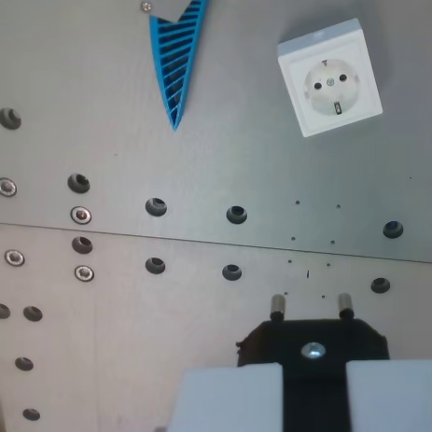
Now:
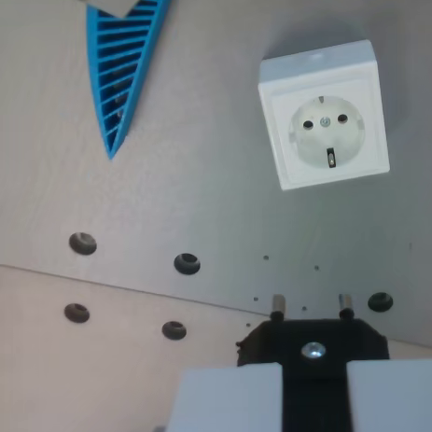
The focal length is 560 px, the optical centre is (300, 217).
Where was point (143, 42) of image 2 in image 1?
[191, 39]
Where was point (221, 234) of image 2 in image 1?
[261, 186]
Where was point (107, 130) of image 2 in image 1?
[171, 108]
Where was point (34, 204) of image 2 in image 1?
[117, 179]
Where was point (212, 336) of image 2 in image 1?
[262, 274]
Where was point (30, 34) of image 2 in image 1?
[106, 45]
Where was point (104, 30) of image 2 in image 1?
[163, 33]
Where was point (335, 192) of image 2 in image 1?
[346, 141]
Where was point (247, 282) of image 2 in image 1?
[285, 224]
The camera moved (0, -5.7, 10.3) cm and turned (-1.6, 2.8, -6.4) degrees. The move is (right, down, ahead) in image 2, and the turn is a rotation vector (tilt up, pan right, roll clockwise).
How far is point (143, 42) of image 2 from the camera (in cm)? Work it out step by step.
In image 1: (191, 39)
Lens distortion: small
Corrected for the turn = (191, 39) rotated by (1.6, -2.8, 6.4) degrees = (183, 7)
Shift in x = 183 - 143 = 40 px
Pixels from centre = 183 - 300 = -117 px
Depth = (focal length × move right - pixels from centre × move ahead) / shift = (560 × 0 - (-117) × 10.3) / 40 = (0 - (-1205.1)) / 40 = 1205.1 / 40 = 30.1 cm
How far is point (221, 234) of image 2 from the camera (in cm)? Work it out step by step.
In image 1: (261, 186)
Lens distortion: small
Corrected for the turn = (261, 186) rotated by (1.6, -2.8, 6.4) degrees = (238, 164)
Shift in y = 164 - 234 = -70 px
Pixels from centre = 164 - 217 = -53 px
Depth = (focal length × move down - pixels from centre × move ahead) / shift = (560 × (-5.7) - (-53) × 10.3) / (-70) = (-3192 - (-545.9)) / (-70) = -2646.1 / (-70) = 37.8 cm
